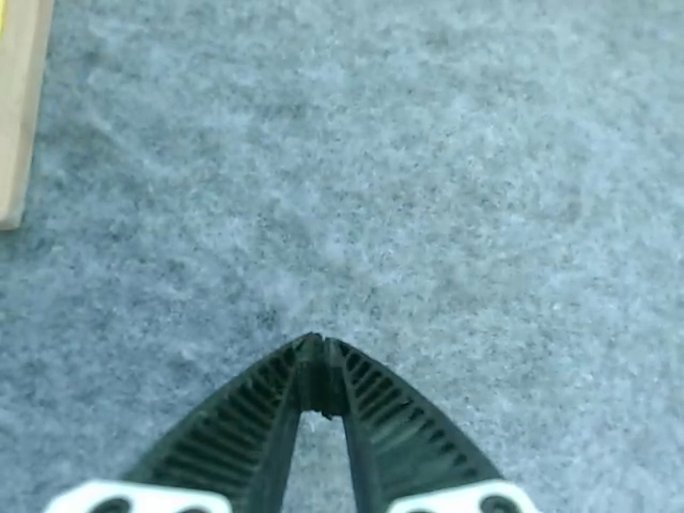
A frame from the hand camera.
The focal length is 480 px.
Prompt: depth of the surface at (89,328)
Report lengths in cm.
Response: 13.7 centimetres

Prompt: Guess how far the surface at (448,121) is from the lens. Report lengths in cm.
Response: 16.6 centimetres

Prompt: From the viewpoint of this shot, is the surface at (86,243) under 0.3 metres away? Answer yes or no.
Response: yes

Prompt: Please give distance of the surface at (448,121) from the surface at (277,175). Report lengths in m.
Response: 0.062 metres

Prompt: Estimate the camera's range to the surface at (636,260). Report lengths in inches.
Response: 6.4 inches

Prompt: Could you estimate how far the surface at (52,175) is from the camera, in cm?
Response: 14.5 centimetres

